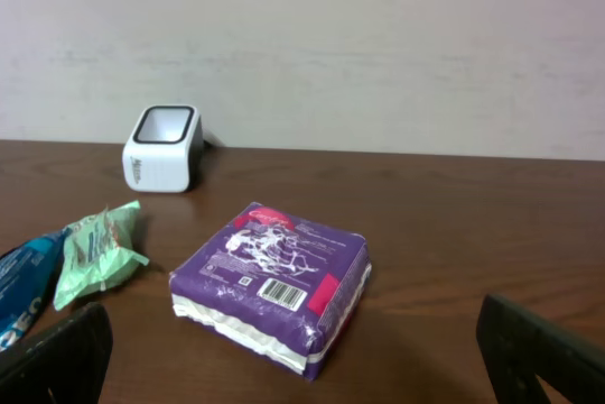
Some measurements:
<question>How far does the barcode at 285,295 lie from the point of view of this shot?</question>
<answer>250 millimetres</answer>
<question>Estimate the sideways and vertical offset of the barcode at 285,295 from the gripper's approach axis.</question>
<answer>left 3 millimetres, then down 92 millimetres</answer>
